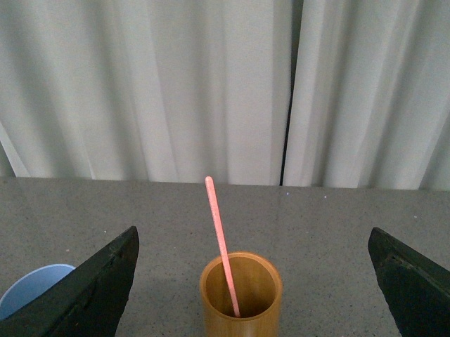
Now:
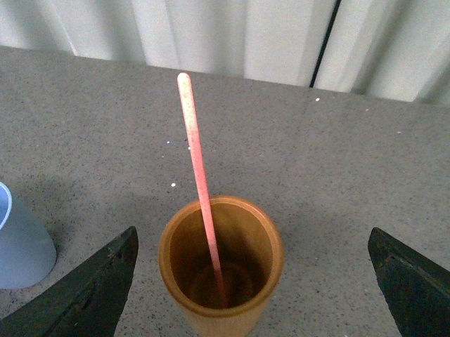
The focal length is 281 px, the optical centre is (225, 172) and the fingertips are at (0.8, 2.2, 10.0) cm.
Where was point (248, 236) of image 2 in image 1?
[255, 283]
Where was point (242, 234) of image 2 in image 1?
[250, 283]
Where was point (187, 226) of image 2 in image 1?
[213, 277]
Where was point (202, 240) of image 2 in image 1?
[223, 292]
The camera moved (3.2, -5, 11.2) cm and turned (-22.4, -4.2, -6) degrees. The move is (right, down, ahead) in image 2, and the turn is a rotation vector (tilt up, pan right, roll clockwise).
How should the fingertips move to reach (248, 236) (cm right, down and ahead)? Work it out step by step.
Same point in image 1: (255, 283)
Lens distortion: small
Corrected for the turn = (255, 283) rotated by (22.4, 4.2, 6) degrees = (268, 172)
Shift in y = 172 - 236 = -64 px
Pixels from centre = 172 - 172 = 0 px
Depth = (focal length * move down - pixels from centre * move ahead) / shift = (281 * (-5) - 0 * 11.2) / (-64) = (-1405 - 0) / (-64) = -1405 / (-64) = 22.0 cm
Right of the camera = (x - centre x) * depth / focal length = (248 - 225) * 22.0 / 281 = 1.8 cm
Down from the camera = (y - centre y) * depth / focal length = (236 - 172) * 22.0 / 281 = 5.0 cm
Offset = (right, down, depth) - fingertips = (1.8, 5.0, 22.0) - (0.8, 2.2, 10.0) = (1.0, 2.8, 12.0) cm
If I closed now, would that point be between the fingertips? no
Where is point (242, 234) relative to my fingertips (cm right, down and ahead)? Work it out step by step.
Same point in image 1: (250, 283)
Lens distortion: small
Corrected for the turn = (250, 283) rotated by (22.4, 4.2, 6) degrees = (263, 171)
Shift in y = 171 - 234 = -63 px
Pixels from centre = 171 - 172 = -1 px
Depth = (focal length * move down - pixels from centre * move ahead) / shift = (281 * (-5) - (-1) * 11.2) / (-63) = (-1405 - (-11.2)) / (-63) = -1393.8 / (-63) = 22.1 cm
Right of the camera = (x - centre x) * depth / focal length = (242 - 225) * 22.1 / 281 = 1.3 cm
Down from the camera = (y - centre y) * depth / focal length = (234 - 172) * 22.1 / 281 = 4.9 cm
Offset = (right, down, depth) - fingertips = (1.3, 4.9, 22.1) - (0.8, 2.2, 10.0) = (0.5, 2.7, 12.1) cm
If I closed now, would that point be between the fingertips? no
